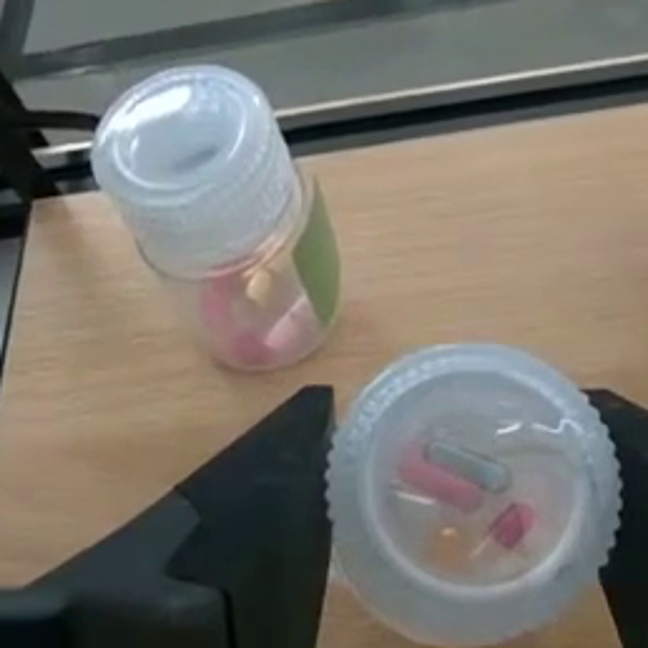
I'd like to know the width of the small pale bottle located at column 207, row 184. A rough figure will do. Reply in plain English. Around 3 cm across.
